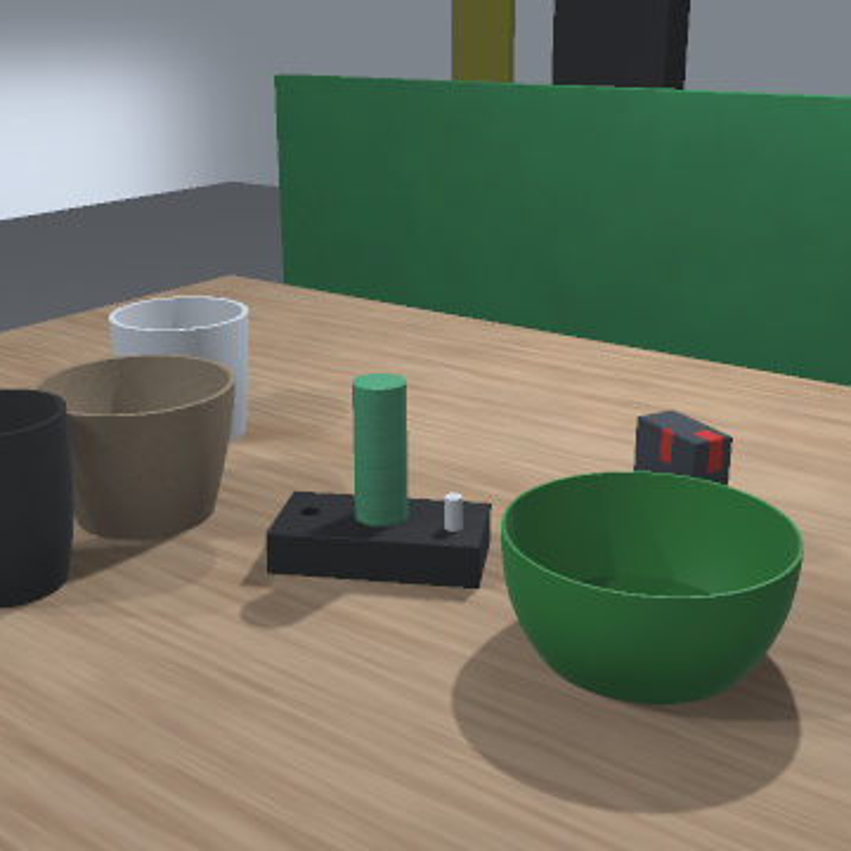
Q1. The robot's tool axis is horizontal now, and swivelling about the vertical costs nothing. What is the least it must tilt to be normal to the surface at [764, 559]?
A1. 11°

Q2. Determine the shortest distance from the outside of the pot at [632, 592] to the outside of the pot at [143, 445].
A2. 6.7 inches

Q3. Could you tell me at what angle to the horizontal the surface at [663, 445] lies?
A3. 89°

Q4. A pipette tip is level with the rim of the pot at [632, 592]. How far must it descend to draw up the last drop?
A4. 1.9 inches

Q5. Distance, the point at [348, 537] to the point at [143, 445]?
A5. 4.4 inches

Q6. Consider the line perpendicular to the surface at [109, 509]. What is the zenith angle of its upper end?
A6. 75°

